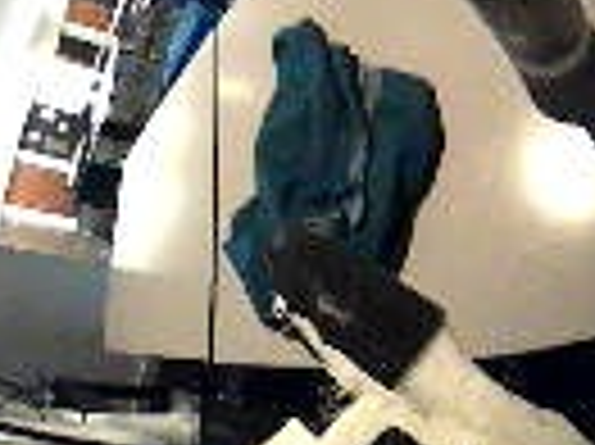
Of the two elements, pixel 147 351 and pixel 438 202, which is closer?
pixel 438 202

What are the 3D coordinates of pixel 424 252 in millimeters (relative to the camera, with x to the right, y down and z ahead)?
(118, 27, 320)

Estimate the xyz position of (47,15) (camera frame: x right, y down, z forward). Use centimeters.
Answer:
(-365.2, -328.3, 379.5)

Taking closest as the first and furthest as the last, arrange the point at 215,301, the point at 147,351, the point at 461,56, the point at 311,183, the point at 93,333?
the point at 461,56
the point at 311,183
the point at 215,301
the point at 147,351
the point at 93,333

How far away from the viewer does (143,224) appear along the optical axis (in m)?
0.97

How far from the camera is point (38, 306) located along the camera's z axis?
169.3 cm

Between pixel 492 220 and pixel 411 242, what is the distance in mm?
81

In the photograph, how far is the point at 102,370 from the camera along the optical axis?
1.97 m

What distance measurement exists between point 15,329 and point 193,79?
1910 mm

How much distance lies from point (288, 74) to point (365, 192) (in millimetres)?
251

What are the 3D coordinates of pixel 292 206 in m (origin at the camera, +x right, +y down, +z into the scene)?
(-0.005, -0.019, 0.414)

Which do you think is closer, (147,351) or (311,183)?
(311,183)

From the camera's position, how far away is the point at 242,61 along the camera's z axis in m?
0.69

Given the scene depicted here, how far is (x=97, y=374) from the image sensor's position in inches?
76.43

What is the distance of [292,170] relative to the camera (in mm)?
433

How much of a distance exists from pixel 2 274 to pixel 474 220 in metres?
2.29

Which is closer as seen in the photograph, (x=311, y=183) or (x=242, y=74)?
(x=311, y=183)

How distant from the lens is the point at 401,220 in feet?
1.09

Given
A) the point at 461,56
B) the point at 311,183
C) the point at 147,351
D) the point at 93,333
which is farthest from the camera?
the point at 93,333

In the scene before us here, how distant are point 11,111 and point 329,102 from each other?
17.369ft

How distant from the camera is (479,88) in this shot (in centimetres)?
30.1

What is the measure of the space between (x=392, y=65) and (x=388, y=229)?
0.20m

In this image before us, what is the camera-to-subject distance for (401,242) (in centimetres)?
33.9
